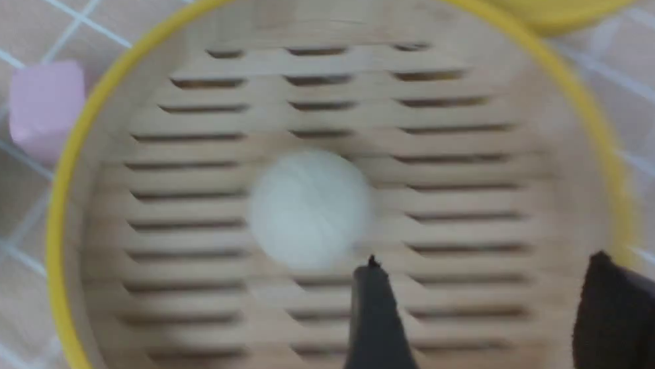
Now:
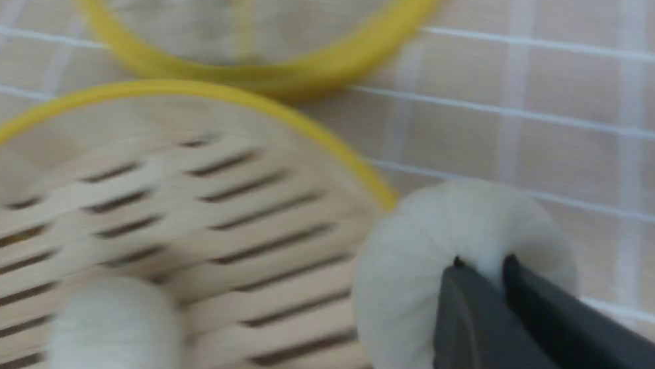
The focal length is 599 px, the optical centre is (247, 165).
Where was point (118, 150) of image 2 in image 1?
[325, 31]
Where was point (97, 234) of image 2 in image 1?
[290, 104]
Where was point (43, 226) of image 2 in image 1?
[239, 81]
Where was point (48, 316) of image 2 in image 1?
[233, 164]
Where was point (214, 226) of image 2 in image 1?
[403, 128]
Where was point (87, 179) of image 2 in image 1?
[290, 50]
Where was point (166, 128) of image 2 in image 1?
[381, 25]
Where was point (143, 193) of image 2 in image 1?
[343, 79]
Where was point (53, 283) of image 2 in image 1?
[240, 136]
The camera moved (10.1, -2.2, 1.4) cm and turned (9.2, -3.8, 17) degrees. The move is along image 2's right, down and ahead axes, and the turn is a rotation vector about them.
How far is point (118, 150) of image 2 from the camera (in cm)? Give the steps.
In image 1: (325, 31)
Lens distortion: small
With the camera's turn undone = (325, 31) rotated by (-9.2, 3.8, -17) degrees = (335, 105)
Shift in x = 335 − 118 = 217 px
Pixels from centre = 335 − 247 = 88 px
Depth = (focal length × move right − pixels from centre × move ahead) / shift = (599 × 10.1 − 88 × 1.4) / 217 = (6049.9 − 123.2) / 217 = 5926.7 / 217 = 27.3 cm
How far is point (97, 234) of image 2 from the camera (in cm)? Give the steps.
In image 1: (290, 104)
Lens distortion: small
With the camera's turn undone = (290, 104) rotated by (-9.2, 3.8, -17) degrees = (324, 183)
Shift in x = 324 − 97 = 227 px
Pixels from centre = 324 − 247 = 77 px
Depth = (focal length × move right − pixels from centre × move ahead) / shift = (599 × 10.1 − 77 × 1.4) / 227 = (6049.9 − 107.8) / 227 = 5942.1 / 227 = 26.2 cm
